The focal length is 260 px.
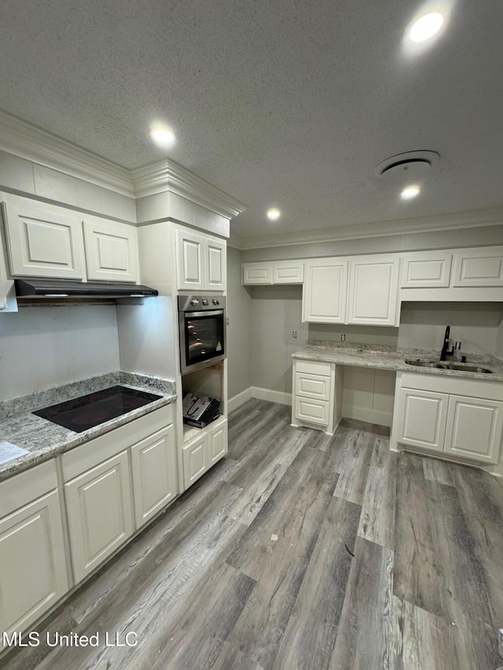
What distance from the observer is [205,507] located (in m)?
2.13

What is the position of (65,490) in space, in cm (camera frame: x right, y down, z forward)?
(-98, 82, 139)

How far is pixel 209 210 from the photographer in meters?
2.18

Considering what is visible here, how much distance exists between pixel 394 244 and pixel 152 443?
3.11 meters

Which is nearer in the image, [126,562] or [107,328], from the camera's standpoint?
[126,562]

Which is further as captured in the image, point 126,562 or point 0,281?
point 126,562

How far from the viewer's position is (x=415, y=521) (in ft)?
6.64

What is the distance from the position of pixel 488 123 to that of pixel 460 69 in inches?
18.8

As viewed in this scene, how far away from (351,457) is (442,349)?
1.60 m

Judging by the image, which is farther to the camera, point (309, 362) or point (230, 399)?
point (230, 399)

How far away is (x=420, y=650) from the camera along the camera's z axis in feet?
4.18

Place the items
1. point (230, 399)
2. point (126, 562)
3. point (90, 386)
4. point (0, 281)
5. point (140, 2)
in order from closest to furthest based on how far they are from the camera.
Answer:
point (140, 2) → point (0, 281) → point (126, 562) → point (90, 386) → point (230, 399)

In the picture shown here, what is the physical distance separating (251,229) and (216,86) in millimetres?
2187

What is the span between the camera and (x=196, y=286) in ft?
6.79

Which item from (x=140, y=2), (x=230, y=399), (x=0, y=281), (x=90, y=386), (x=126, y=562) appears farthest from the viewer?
(x=230, y=399)

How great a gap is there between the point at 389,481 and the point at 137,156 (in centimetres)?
327

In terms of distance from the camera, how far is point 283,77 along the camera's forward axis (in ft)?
3.37

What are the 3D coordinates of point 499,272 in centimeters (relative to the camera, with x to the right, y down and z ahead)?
(239, -61, 255)

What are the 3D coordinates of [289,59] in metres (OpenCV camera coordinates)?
(0.14, -0.99, 0.95)

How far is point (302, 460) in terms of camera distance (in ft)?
9.01

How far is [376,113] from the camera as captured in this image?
1.22 m

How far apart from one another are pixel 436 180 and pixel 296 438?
2.79 metres

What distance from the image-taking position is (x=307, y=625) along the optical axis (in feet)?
4.50
